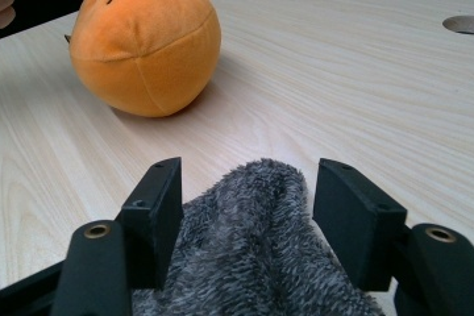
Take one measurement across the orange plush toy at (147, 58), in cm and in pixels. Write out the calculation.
Real span: about 11.3 cm
Endpoints: (71, 58), (216, 58)
Span in the image = 216 - 71 = 145 px
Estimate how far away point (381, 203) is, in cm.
7.2
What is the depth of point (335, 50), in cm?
30.6
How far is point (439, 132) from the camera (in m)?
0.206
